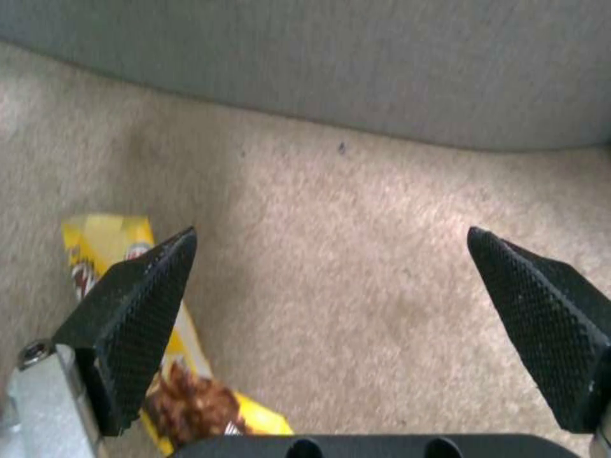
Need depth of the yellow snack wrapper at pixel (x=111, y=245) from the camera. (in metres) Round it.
0.22
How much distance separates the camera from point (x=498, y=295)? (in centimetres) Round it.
10
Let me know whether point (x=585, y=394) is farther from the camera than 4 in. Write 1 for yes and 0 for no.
0
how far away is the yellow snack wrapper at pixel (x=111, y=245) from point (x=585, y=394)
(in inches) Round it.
10
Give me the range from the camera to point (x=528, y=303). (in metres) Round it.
0.09
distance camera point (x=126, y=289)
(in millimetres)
82
